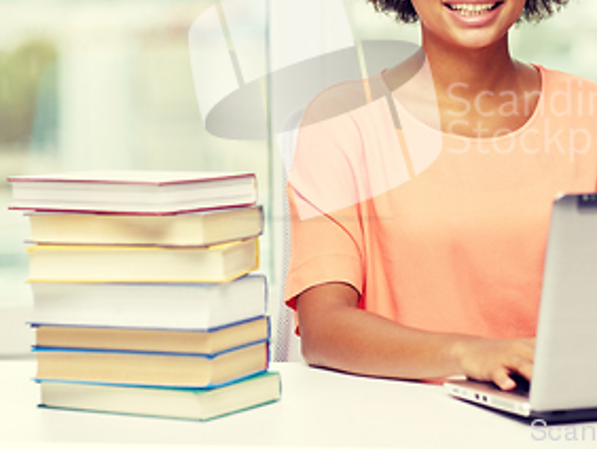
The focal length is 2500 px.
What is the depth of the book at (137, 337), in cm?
216.1
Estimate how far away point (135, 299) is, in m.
2.161
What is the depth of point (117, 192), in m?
2.166
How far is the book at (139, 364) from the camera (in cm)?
215.8
